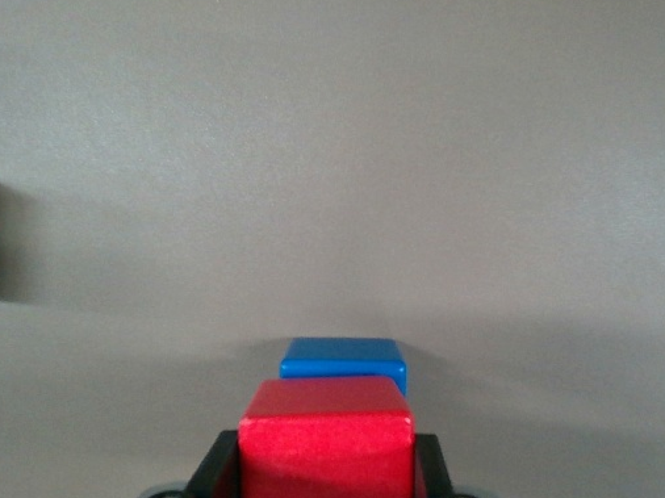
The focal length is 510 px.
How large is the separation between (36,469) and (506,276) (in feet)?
0.824

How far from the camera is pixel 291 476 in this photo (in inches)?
5.57

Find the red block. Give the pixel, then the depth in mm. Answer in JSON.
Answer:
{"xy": [325, 493], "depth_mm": 141}

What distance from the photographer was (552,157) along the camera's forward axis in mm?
240

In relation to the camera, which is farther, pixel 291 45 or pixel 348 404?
pixel 291 45

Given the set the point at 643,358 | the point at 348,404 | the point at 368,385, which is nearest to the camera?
the point at 348,404

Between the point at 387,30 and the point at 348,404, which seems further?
the point at 387,30

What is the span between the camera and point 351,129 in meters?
0.245

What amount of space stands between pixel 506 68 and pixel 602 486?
8.37 inches

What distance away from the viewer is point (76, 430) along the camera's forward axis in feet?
0.832

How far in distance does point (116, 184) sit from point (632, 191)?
9.79 inches

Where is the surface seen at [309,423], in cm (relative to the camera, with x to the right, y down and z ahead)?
(-0.6, 4.9, 14.2)

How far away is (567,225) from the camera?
240 millimetres

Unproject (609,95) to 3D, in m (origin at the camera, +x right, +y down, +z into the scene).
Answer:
(0.133, -0.074, 0.238)

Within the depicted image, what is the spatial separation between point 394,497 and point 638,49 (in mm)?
231

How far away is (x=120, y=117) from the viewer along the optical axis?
25.0cm

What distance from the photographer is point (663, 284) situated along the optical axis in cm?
23.8

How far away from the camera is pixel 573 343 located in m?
0.241
